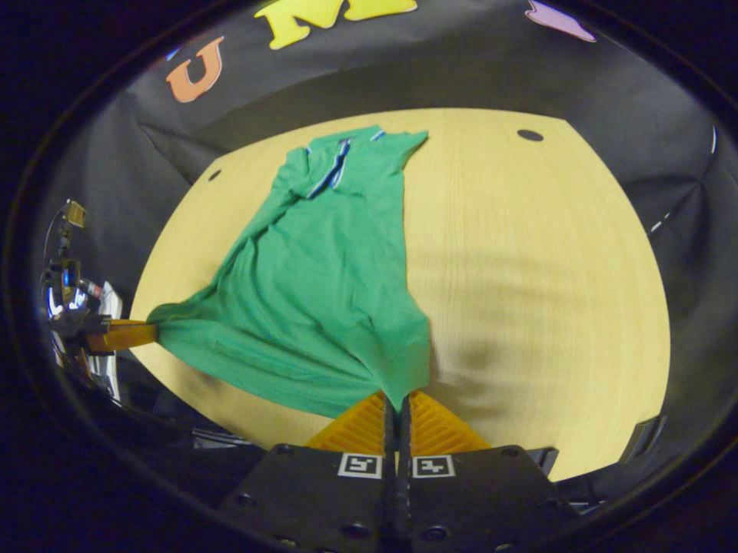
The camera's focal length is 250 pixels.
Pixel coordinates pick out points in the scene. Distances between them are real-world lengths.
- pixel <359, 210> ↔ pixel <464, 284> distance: 7.2 inches
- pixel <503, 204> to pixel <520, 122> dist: 13.0 inches
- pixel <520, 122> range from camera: 14.1 inches
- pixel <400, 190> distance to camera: 12.9 inches
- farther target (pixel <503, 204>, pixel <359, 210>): pixel <359, 210>
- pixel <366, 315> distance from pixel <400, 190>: 8.0 inches
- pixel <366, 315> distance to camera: 10.0 inches
